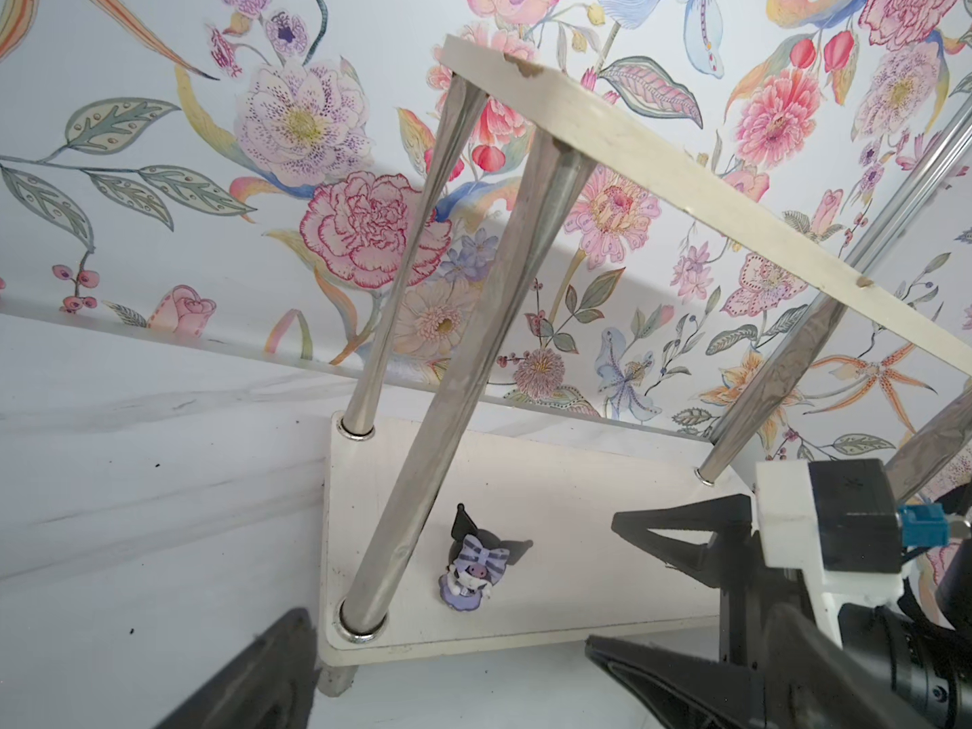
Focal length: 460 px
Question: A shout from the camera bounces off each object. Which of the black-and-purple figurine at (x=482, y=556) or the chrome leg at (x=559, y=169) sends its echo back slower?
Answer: The black-and-purple figurine

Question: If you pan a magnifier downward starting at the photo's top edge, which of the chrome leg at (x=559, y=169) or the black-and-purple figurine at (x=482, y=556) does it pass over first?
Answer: The chrome leg

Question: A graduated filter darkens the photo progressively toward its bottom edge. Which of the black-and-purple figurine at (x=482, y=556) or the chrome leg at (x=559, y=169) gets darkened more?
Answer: The black-and-purple figurine

